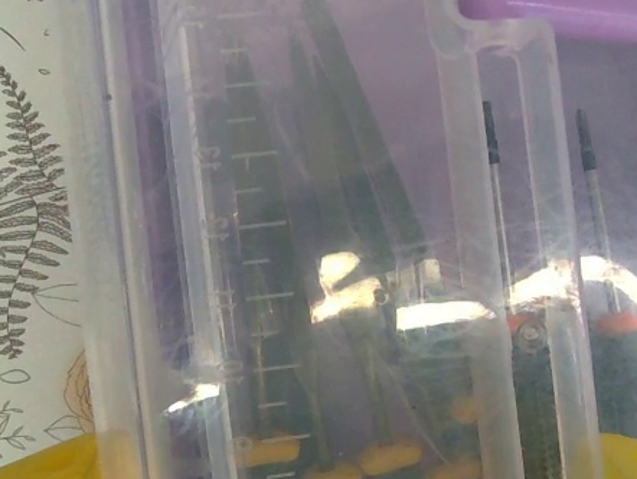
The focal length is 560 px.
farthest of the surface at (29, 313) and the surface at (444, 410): The surface at (29, 313)
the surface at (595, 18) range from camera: 10 centimeters
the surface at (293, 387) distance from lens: 12 centimeters
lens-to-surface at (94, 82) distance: 12 centimeters
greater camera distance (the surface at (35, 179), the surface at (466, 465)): The surface at (35, 179)
